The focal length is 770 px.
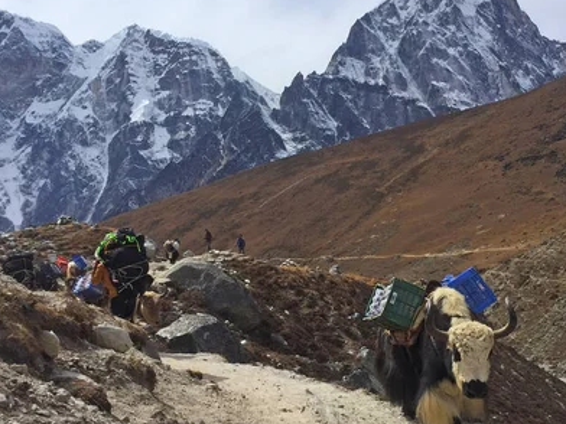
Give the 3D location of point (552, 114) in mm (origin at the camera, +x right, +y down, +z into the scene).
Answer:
(27816, -10061, 78047)

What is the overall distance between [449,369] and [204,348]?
5521 millimetres

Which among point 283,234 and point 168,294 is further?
point 283,234

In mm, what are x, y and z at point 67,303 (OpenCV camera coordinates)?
(-2820, 1198, 10142)

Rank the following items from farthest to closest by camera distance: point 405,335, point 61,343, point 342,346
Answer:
point 342,346 > point 405,335 > point 61,343

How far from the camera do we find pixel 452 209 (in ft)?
219

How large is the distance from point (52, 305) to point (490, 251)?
45482mm

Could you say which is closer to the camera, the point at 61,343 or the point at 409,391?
the point at 61,343

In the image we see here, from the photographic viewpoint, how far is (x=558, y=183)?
62727 millimetres

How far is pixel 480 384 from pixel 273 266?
441 inches

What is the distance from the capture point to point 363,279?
2151cm

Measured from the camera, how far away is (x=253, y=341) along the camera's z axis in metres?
15.5

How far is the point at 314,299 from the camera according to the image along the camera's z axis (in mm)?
17605

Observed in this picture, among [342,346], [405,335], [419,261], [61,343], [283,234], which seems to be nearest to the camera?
[61,343]

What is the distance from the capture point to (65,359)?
27.0 ft

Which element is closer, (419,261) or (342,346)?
(342,346)

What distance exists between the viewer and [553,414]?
46.2ft

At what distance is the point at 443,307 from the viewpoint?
9.74 m

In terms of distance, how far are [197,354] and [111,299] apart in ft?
5.62

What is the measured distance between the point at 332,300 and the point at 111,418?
36.4 feet

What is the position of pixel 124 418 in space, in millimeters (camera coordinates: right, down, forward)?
(-1499, 1967, 7367)

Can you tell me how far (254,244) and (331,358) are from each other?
6483cm

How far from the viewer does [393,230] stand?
67.9 metres
